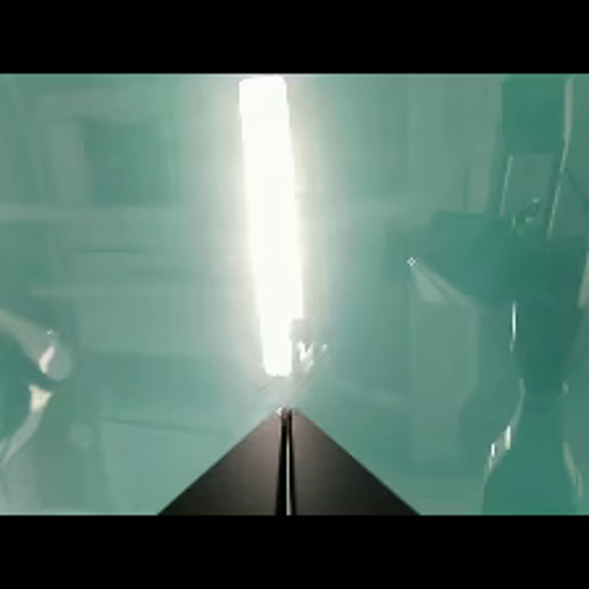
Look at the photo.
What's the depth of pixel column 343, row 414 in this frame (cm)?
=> ~30.1 centimetres
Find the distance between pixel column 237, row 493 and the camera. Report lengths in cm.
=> ~11.6 centimetres
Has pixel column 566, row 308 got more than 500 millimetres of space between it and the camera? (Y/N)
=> N
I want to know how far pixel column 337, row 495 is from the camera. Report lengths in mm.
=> ~114 millimetres
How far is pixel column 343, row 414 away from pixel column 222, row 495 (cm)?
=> ~19.3 centimetres
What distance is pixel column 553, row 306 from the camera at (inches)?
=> ~10.0 inches
